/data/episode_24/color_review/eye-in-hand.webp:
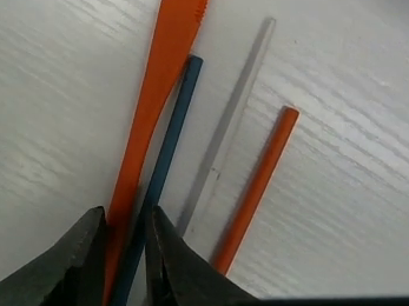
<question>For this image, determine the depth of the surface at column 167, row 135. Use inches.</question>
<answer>about 5.9in</answer>
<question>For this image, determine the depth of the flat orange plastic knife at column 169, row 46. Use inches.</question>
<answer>about 5.7in</answer>
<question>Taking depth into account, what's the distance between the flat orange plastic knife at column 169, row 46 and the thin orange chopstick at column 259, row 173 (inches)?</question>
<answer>about 2.0in</answer>
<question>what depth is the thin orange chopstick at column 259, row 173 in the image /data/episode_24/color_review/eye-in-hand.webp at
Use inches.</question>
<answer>about 6.2in</answer>
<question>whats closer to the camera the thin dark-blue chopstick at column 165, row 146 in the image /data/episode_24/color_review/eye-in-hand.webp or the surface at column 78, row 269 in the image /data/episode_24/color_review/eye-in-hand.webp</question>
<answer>the surface at column 78, row 269 in the image /data/episode_24/color_review/eye-in-hand.webp</answer>
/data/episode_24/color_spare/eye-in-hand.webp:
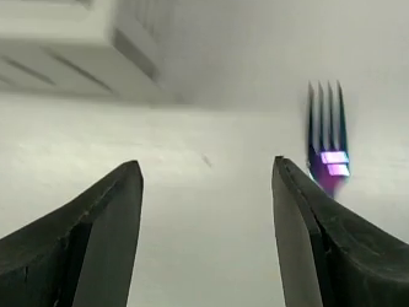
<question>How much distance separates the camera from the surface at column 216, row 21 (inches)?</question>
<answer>about 12.0in</answer>
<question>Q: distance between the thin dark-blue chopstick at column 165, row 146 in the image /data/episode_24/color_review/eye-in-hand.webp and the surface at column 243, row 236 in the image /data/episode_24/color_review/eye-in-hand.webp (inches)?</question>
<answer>about 1.6in</answer>
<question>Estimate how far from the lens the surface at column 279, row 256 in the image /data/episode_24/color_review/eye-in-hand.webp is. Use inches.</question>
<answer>about 6.5in</answer>
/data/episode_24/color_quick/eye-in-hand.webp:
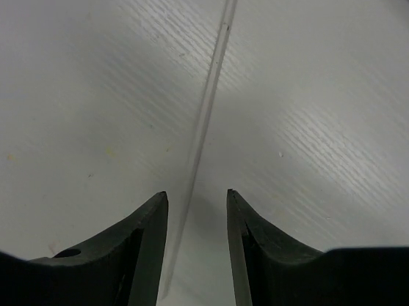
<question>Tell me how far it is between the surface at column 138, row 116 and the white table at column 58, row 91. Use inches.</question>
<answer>about 2.1in</answer>
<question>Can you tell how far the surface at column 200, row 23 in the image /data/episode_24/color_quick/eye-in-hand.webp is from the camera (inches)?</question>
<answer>about 6.8in</answer>
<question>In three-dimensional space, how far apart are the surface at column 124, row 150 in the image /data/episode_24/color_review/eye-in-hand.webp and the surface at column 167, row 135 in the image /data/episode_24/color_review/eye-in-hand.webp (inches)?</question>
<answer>about 0.6in</answer>
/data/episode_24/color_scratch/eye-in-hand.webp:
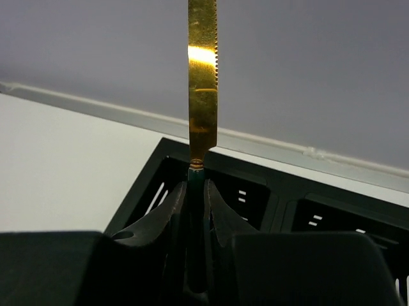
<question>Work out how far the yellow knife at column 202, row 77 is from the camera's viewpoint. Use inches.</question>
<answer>about 4.2in</answer>
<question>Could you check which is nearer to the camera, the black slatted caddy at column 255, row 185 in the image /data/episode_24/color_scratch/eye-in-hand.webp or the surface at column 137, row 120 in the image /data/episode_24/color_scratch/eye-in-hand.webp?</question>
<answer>the black slatted caddy at column 255, row 185 in the image /data/episode_24/color_scratch/eye-in-hand.webp</answer>
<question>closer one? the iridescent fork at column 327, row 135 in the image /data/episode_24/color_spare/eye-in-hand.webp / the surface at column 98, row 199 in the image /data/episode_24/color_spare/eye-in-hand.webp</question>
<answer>the surface at column 98, row 199 in the image /data/episode_24/color_spare/eye-in-hand.webp</answer>
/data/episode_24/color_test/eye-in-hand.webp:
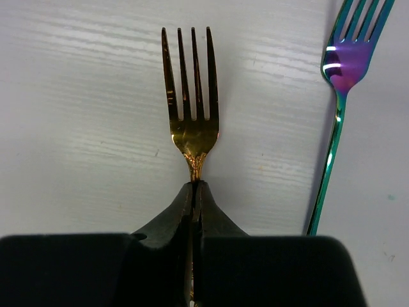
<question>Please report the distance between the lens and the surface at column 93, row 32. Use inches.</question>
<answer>about 5.1in</answer>
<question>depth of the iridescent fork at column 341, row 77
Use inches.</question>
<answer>about 5.0in</answer>
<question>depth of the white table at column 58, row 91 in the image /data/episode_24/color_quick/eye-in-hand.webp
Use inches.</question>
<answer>about 7.4in</answer>
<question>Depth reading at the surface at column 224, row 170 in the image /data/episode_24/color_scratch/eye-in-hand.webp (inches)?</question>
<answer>about 6.5in</answer>
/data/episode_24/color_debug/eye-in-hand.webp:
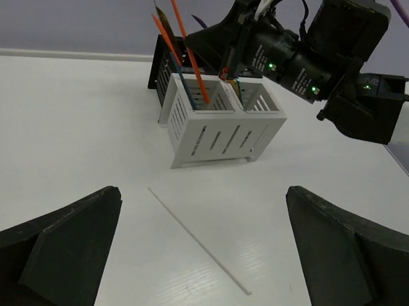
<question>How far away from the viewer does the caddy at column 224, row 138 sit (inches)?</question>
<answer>about 19.5in</answer>
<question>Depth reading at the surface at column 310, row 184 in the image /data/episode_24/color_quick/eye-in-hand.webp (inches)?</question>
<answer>about 7.2in</answer>
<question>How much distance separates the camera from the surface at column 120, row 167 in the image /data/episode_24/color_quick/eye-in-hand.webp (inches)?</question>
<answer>about 7.6in</answer>
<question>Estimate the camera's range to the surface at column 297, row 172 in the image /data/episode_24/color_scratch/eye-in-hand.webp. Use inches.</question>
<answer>about 12.5in</answer>
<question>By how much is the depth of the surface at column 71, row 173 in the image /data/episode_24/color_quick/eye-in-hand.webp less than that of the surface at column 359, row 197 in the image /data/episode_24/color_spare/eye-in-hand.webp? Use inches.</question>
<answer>3.3in</answer>
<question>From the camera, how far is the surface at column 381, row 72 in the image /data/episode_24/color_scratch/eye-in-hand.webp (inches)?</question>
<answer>about 8.8in</answer>
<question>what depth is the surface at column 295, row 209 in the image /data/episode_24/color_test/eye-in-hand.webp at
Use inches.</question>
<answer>about 6.1in</answer>
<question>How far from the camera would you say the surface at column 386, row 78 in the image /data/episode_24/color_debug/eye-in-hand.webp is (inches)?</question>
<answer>about 12.4in</answer>
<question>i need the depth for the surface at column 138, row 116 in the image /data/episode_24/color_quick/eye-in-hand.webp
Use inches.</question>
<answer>about 7.3in</answer>
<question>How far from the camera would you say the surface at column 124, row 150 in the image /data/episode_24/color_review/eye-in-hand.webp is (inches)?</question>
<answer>about 6.0in</answer>
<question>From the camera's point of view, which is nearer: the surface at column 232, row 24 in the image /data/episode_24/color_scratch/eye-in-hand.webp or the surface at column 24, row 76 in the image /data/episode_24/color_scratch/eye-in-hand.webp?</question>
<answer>the surface at column 232, row 24 in the image /data/episode_24/color_scratch/eye-in-hand.webp</answer>
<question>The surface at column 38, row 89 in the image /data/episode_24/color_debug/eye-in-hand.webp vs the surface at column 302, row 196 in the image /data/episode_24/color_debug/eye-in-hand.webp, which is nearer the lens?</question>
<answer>the surface at column 302, row 196 in the image /data/episode_24/color_debug/eye-in-hand.webp</answer>
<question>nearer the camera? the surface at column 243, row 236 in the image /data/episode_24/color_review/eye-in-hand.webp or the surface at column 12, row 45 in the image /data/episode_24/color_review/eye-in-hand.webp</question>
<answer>the surface at column 12, row 45 in the image /data/episode_24/color_review/eye-in-hand.webp</answer>
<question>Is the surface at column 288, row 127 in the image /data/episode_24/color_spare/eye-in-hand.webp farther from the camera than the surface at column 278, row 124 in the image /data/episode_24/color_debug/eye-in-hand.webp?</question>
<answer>no</answer>
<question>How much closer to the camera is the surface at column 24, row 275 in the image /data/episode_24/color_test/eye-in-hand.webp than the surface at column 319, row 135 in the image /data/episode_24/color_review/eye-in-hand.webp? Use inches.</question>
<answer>5.0in</answer>
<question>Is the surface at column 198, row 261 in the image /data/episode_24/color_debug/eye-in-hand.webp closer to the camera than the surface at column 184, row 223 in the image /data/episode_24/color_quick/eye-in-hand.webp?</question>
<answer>no</answer>
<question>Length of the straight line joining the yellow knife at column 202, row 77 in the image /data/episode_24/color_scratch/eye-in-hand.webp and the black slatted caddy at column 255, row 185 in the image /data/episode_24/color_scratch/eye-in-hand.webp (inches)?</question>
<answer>about 3.2in</answer>
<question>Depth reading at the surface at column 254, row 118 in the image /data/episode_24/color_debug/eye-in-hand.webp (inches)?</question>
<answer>about 18.6in</answer>
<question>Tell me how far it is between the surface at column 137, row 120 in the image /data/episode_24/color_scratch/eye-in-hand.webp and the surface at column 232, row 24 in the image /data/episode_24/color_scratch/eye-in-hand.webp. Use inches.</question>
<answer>about 8.5in</answer>
